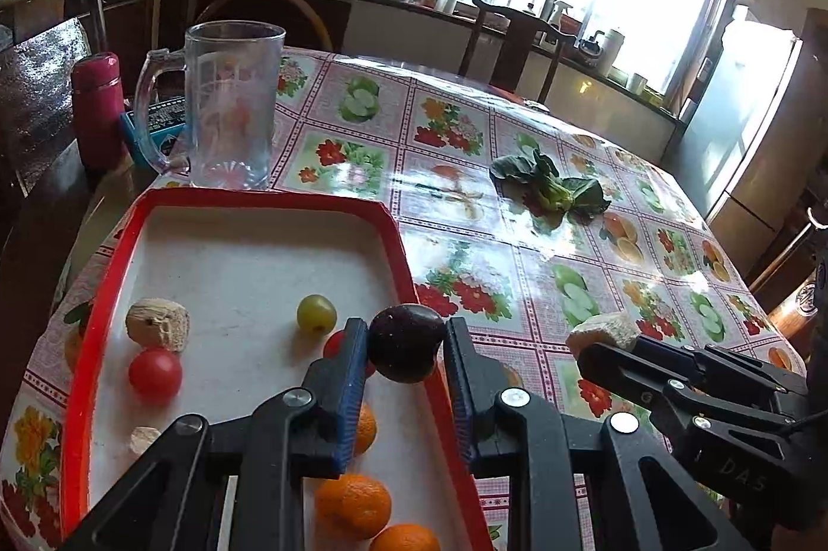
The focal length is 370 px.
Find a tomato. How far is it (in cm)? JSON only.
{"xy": [154, 373], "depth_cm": 15.0}
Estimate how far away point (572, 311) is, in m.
0.310
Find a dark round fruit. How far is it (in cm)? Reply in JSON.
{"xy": [404, 339], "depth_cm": 11.5}
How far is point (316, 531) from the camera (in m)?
0.134
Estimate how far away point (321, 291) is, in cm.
25.4
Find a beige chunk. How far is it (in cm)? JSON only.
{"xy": [154, 320], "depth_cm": 16.4}
